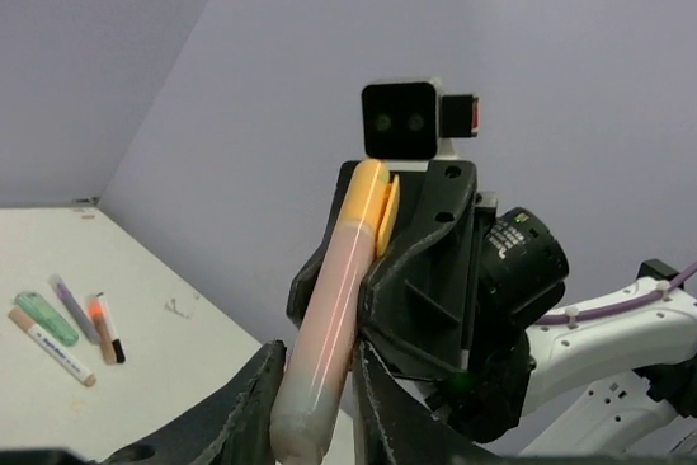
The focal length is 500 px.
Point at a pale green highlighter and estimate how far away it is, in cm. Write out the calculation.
Location: (47, 318)
Edge pixels: (21, 293), (76, 342)
Apparent span = sqrt((76 - 21)^2 + (342 - 293)^2) = 74 px
True span: about 8.5 cm
Depth = focal length * true span / apparent span = 500 * 8.5 / 74 = 57.4 cm
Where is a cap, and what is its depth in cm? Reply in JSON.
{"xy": [372, 202], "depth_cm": 17.0}
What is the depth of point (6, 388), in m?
0.456
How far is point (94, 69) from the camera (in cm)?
72.3
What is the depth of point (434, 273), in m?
0.214
